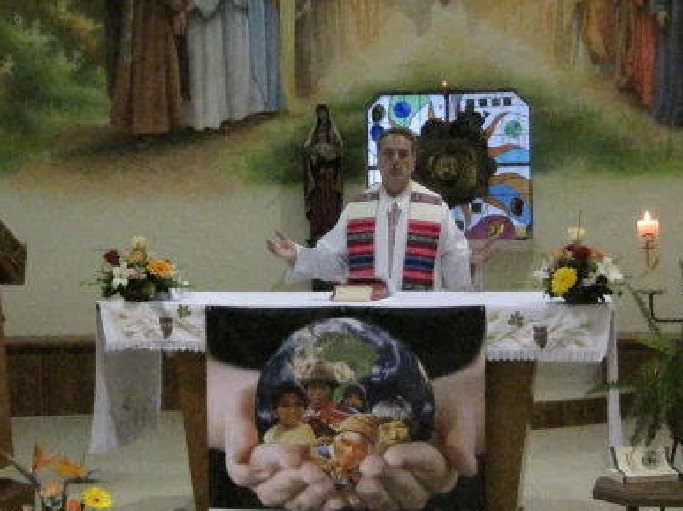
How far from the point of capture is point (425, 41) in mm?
10065

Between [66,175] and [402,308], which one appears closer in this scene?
[402,308]

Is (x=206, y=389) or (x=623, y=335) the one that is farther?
(x=623, y=335)

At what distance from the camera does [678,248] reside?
977 cm

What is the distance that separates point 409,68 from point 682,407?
5.84 meters

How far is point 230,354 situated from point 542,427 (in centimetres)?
393

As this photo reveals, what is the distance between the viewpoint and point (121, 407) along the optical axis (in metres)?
6.01

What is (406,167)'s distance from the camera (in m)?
6.34

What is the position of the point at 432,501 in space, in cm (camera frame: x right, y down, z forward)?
(37, 100, 533)

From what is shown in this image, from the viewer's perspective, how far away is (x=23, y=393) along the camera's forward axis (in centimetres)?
992

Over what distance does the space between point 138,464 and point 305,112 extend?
137 inches

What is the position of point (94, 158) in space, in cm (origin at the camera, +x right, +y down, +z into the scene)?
(-196, -78, 1032)

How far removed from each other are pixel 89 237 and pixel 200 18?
1957 mm

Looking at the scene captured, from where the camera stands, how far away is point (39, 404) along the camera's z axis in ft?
32.5

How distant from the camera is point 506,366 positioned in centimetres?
530

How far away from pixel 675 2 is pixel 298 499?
227 inches

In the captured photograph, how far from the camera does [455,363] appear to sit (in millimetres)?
5275

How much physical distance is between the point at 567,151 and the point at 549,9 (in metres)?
1.10

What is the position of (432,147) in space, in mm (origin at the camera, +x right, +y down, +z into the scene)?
(684, -811, 9683)

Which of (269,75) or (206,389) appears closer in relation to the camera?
(206,389)

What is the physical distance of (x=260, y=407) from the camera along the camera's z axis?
5.41m
